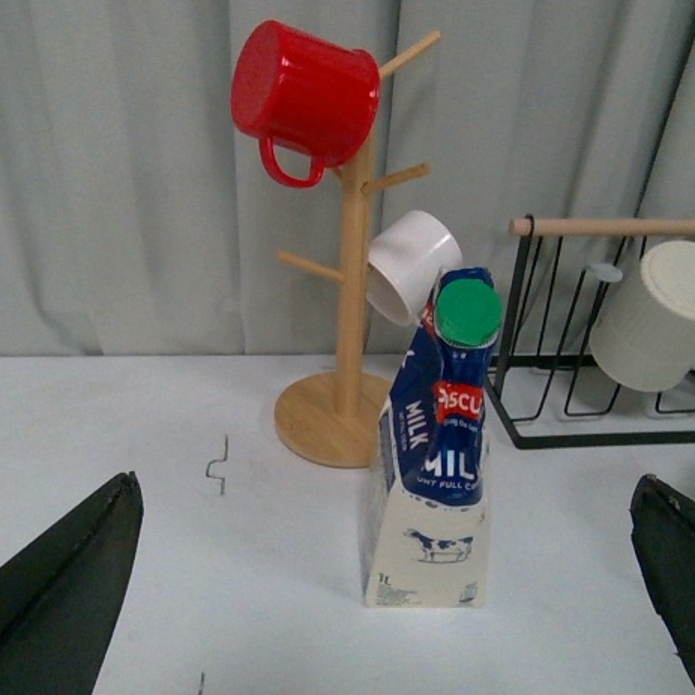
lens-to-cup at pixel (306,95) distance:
334 millimetres
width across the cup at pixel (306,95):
89 millimetres
